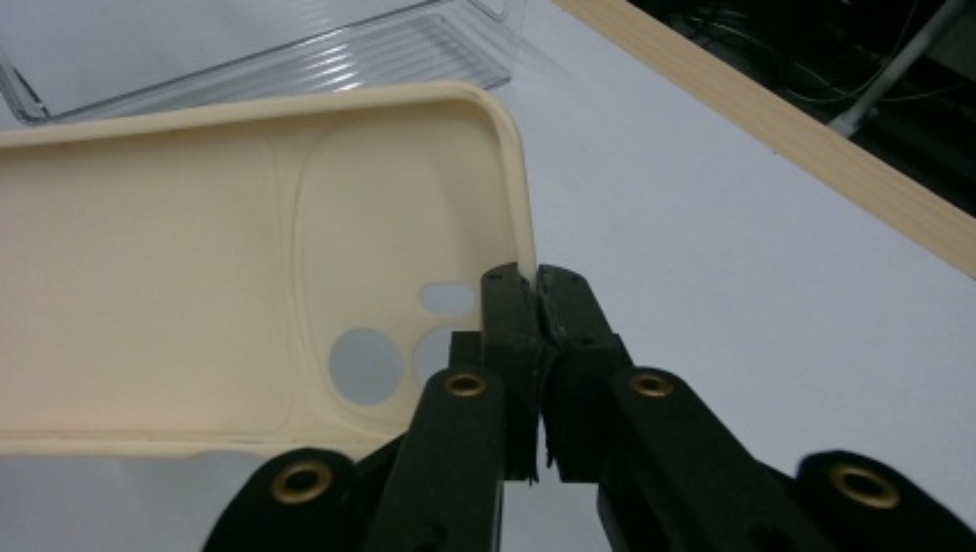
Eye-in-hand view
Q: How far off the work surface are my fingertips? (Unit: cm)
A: The tips are 11.3cm up.
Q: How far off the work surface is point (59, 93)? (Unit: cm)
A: It's 0.0cm up.
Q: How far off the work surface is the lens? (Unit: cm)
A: The camera is at 20.9cm.
